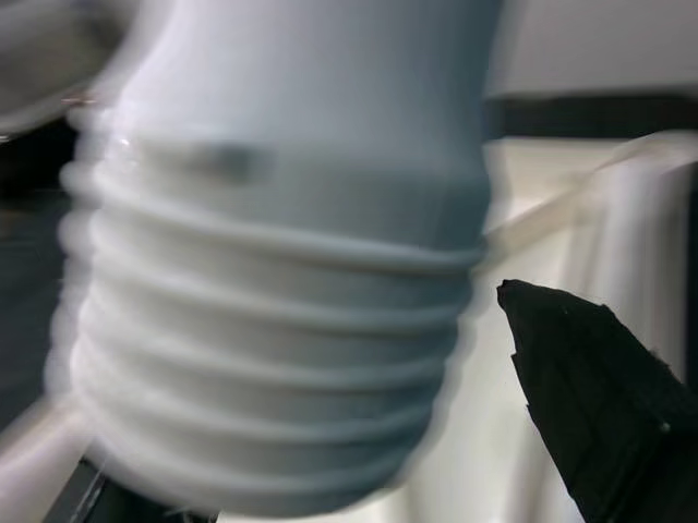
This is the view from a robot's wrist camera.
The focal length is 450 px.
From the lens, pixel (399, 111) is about 3 inches away.
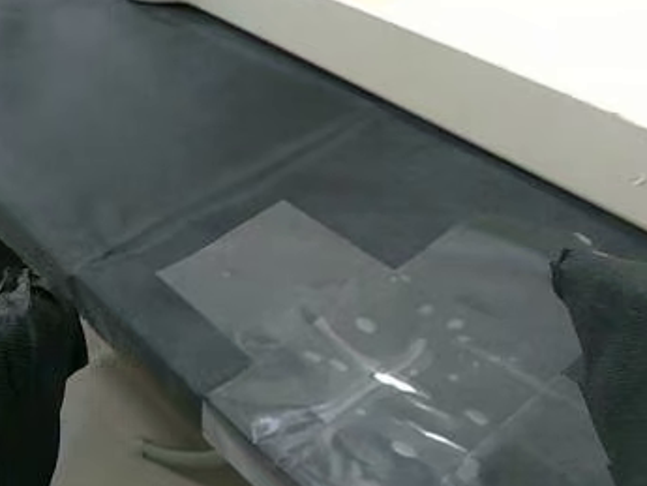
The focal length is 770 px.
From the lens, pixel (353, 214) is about 11 inches away.
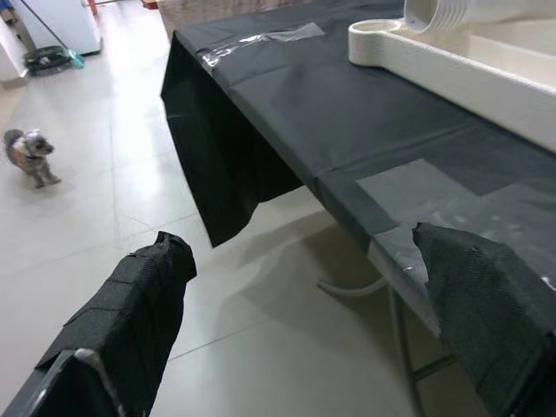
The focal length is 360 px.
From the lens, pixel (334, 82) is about 15 inches away.
